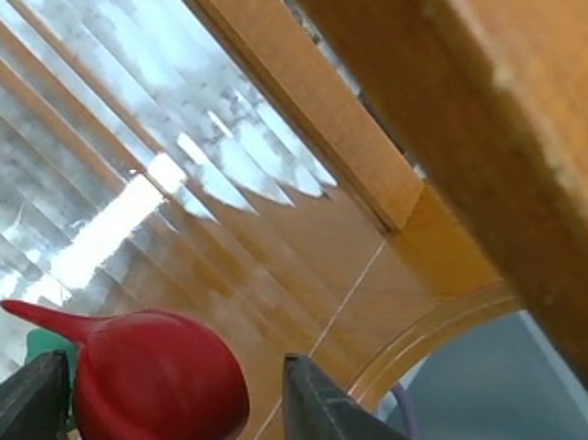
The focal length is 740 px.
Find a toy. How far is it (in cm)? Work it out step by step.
Location: (159, 386)
Opposite edges: (75, 416), (215, 334)
Size in the image = √((215 - 75)² + (416 - 334)²) = 162 px
Physical size ≈ 2.9 cm
Distance from the camera = focal length × physical size / size in the image = 740 × 2.9 / 162 = 13.2 cm
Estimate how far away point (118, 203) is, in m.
0.345
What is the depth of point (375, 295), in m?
0.207
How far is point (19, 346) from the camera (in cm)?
32.3
